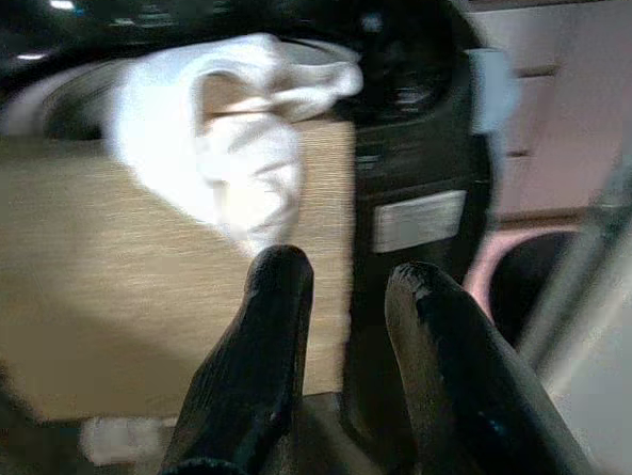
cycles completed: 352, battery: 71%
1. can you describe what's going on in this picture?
two dark gripper fingers reach into the view over a flat tan surface with a crumpled white cloth on it. there's a black object with a pale label next to it, and a pinkish area off to the right. the shot is pretty blurry.
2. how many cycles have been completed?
352 cycles
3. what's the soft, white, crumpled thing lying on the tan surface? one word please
cloth
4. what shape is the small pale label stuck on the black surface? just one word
rectangular
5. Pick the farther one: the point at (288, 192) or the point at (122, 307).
point at (122, 307)
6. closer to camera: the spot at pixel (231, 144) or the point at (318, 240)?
spot at pixel (231, 144)
